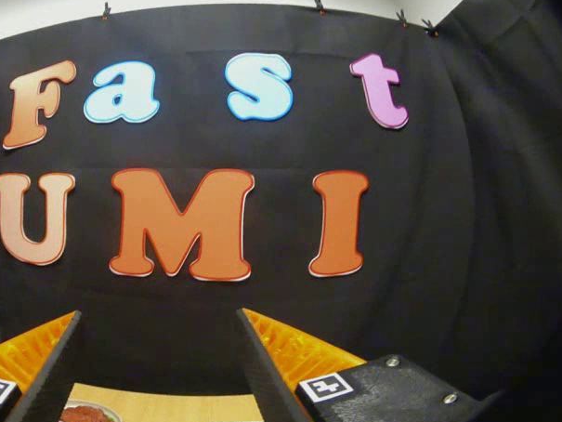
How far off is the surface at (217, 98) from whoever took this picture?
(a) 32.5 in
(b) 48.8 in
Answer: (a)
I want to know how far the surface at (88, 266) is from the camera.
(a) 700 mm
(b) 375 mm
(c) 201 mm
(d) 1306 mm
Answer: (a)
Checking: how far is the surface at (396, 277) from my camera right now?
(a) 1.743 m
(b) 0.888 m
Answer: (b)
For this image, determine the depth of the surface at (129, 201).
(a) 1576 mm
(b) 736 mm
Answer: (b)
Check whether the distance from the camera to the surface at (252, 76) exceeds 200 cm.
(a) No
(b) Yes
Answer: (a)
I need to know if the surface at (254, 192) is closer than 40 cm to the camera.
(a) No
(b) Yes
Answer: (a)
